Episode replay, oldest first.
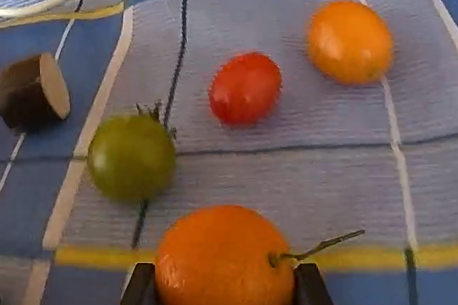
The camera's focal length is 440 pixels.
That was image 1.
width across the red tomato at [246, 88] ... 1.2 inches
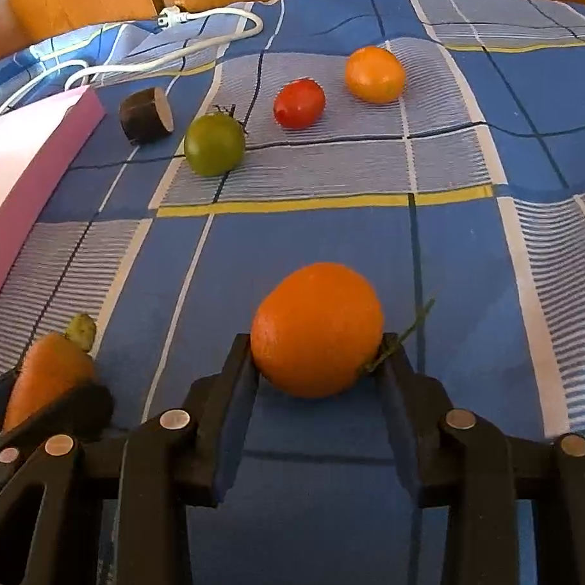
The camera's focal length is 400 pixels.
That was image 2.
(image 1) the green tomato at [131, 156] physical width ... 1.3 inches
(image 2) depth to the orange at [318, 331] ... 3.9 inches
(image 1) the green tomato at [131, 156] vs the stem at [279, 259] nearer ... the stem
